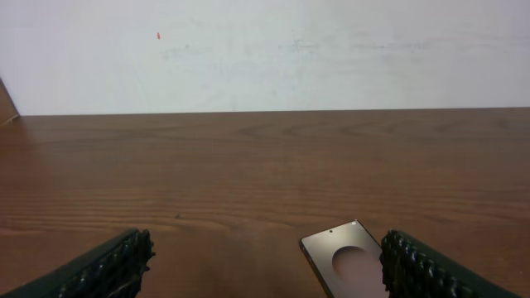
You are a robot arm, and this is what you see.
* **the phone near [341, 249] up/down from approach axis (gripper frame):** Down 5.8 in.
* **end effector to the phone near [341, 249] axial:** 5.4 in.
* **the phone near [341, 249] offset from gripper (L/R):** Right 3.1 in.
